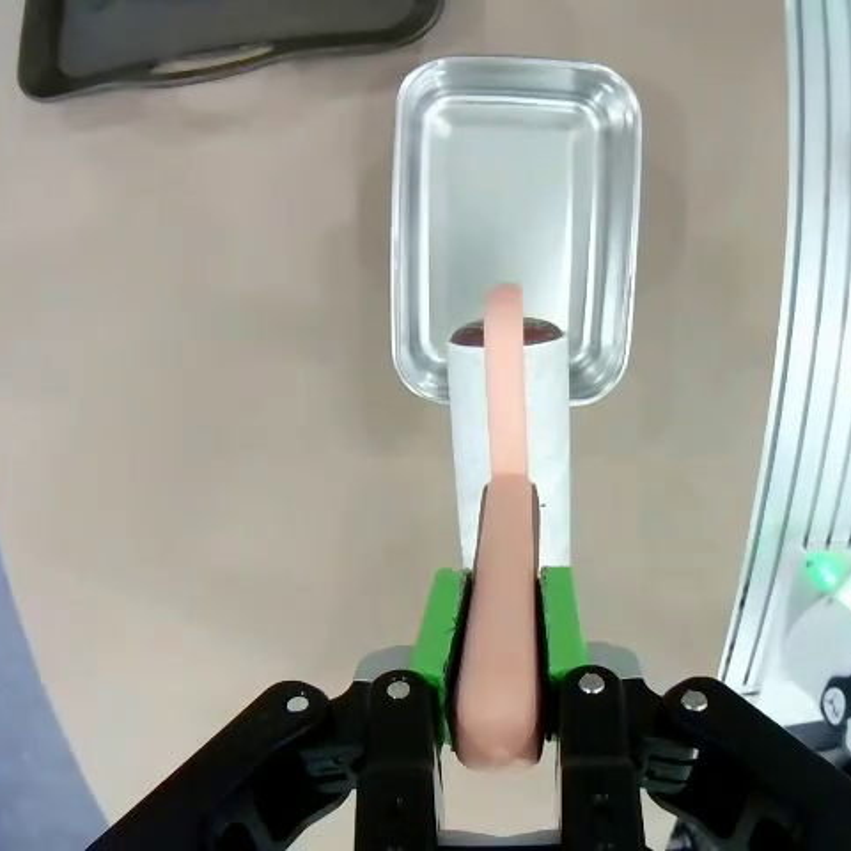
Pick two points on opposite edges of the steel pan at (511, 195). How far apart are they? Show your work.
Actual size ≈ 12.9 cm
Edges: (390, 229), (637, 232)
Apparent size = √((637 - 390)² + (232 - 229)²) = 247 px
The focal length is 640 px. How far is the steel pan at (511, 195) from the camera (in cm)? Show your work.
Distance from the camera = focal length × actual size / apparent size = 640 × 12.9 / 247 = 33.4 cm
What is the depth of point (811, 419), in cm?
57.0
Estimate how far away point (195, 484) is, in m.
0.41
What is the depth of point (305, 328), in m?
0.38
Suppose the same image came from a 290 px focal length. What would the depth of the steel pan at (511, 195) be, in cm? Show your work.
Distance from the camera = focal length × actual size / apparent size = 290 × 12.9 / 247 = 15.1 cm
